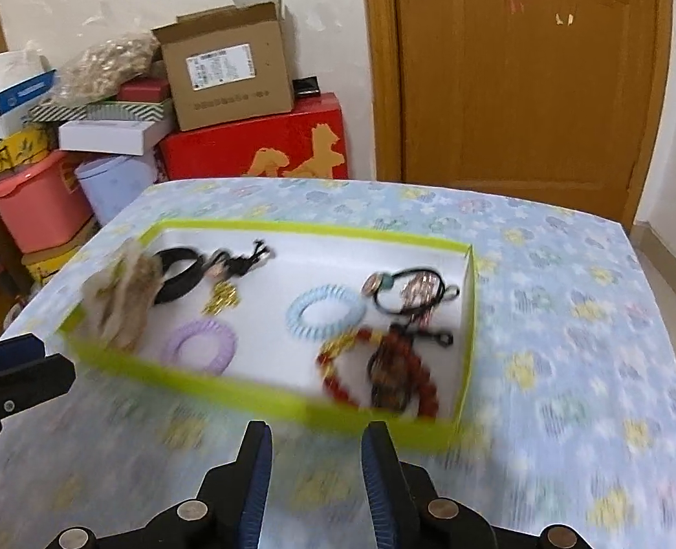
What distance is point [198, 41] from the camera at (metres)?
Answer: 0.669 metres.
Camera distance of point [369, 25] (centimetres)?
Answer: 80.4 centimetres.
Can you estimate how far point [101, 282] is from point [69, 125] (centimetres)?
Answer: 62.4 centimetres.
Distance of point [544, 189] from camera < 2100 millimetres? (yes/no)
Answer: Yes.
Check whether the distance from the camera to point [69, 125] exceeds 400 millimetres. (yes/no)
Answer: Yes.
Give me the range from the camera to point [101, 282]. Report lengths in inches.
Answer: 10.5 inches.
